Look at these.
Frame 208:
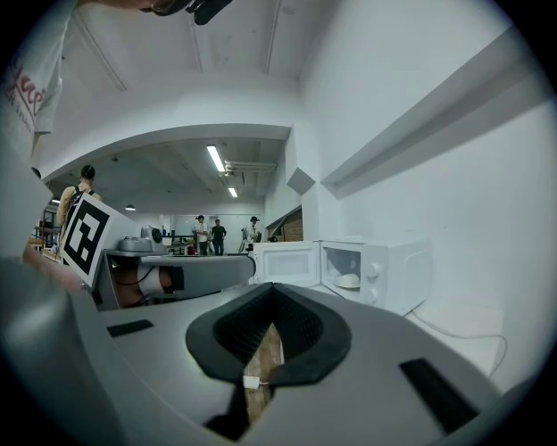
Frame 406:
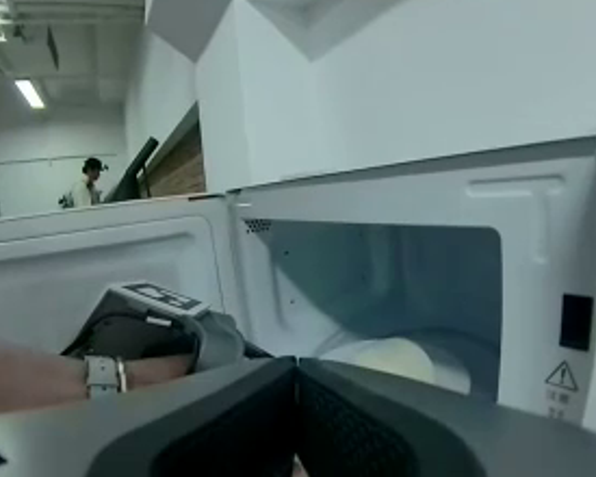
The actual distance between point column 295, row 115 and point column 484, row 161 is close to 67 centimeters.
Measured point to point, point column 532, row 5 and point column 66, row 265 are 65 centimeters apart.
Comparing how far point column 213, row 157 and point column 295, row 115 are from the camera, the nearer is point column 295, row 115.
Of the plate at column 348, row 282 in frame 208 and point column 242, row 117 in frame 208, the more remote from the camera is point column 242, row 117 in frame 208.
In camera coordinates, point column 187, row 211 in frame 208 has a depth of 513 centimeters.
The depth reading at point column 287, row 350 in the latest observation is 40 centimeters.
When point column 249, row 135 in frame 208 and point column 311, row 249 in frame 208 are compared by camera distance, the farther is point column 249, row 135 in frame 208.
